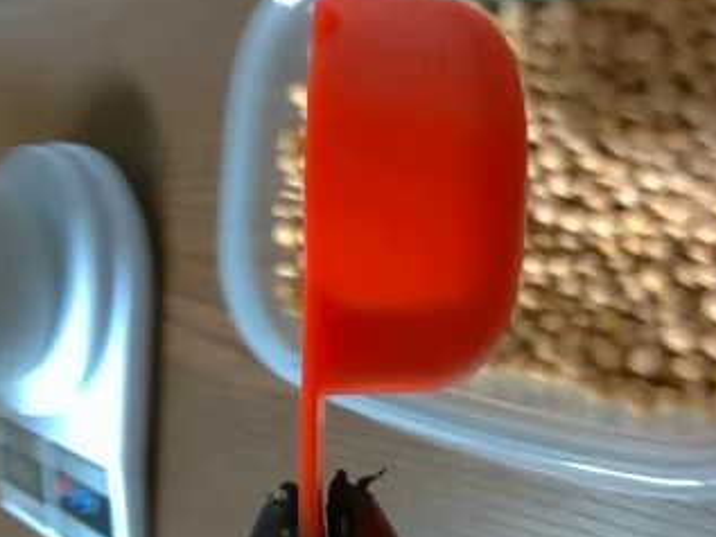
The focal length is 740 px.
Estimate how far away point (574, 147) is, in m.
0.166
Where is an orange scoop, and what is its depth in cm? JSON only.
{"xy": [414, 197], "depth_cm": 9.3}
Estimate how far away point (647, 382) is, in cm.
15.1
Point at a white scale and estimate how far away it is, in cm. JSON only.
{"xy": [68, 420], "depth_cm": 38.2}
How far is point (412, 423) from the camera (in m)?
0.168
